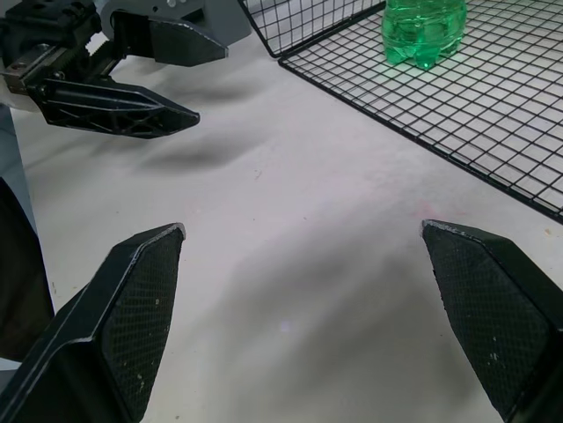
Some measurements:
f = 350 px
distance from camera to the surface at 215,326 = 16 cm
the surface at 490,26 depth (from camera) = 29 cm
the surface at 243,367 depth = 15 cm
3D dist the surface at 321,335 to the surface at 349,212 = 7 cm
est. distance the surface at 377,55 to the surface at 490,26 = 9 cm
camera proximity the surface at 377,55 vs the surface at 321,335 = the surface at 321,335
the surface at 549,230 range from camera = 16 cm
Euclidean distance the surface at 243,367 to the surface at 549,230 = 15 cm
